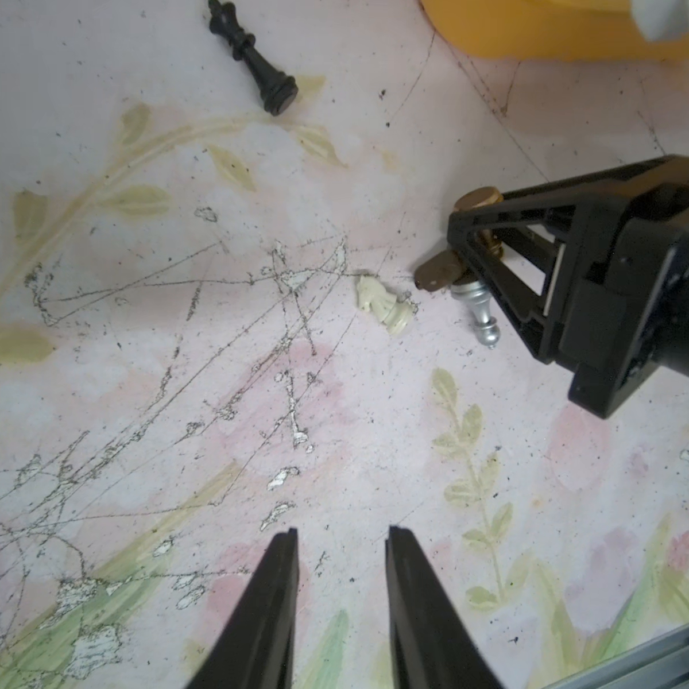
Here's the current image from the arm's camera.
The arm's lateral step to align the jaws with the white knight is 1.9 centimeters to the right.
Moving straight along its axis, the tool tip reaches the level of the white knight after 12.7 centimeters.
